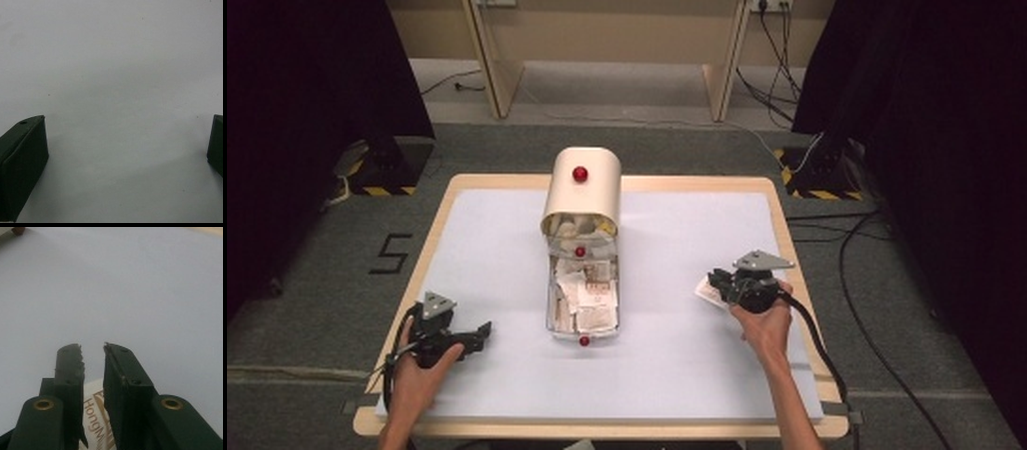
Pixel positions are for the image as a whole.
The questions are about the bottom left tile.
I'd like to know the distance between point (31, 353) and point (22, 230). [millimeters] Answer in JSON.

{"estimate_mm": 170}

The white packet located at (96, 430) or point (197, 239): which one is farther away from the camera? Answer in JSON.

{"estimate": "point (197, 239)"}

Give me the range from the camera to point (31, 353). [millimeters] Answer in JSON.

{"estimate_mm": 172}

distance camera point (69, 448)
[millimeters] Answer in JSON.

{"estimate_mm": 75}

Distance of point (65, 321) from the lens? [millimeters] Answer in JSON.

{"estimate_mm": 196}

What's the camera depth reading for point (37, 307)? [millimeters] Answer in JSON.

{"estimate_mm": 202}

